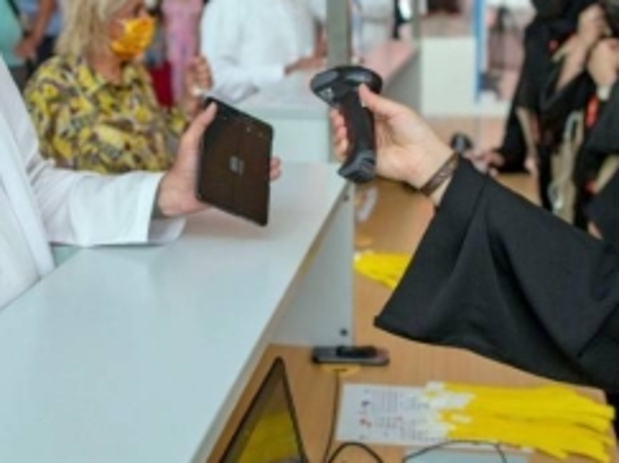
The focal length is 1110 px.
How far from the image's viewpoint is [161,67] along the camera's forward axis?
7517mm

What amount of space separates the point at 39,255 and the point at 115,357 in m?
0.46

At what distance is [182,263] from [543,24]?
3385mm

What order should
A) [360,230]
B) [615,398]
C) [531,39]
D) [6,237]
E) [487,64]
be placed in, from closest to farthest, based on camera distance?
1. [6,237]
2. [615,398]
3. [360,230]
4. [531,39]
5. [487,64]

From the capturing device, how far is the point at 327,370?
232cm

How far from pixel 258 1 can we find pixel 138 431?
4.37m

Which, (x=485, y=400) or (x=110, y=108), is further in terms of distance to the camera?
(x=110, y=108)

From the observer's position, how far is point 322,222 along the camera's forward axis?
1.76m

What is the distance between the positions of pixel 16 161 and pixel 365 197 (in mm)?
2210

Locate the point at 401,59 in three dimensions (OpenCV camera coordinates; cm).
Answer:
(41, -77, 495)

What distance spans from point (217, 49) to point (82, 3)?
2.06m

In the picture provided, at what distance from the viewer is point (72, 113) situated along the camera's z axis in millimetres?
2976

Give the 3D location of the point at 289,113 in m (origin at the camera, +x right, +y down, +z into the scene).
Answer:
(-0.05, -0.28, 2.61)

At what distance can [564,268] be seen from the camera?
63.9 inches

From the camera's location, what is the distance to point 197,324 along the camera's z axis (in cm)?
125

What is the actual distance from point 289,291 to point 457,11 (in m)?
11.5

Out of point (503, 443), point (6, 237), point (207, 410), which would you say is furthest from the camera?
point (503, 443)

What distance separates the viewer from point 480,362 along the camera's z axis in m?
2.38

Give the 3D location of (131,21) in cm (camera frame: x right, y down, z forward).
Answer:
(-51, -60, 310)

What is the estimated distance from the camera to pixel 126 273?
4.84 feet

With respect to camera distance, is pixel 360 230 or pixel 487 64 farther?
pixel 487 64

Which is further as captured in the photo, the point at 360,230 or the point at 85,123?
the point at 360,230

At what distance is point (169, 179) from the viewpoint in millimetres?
1637
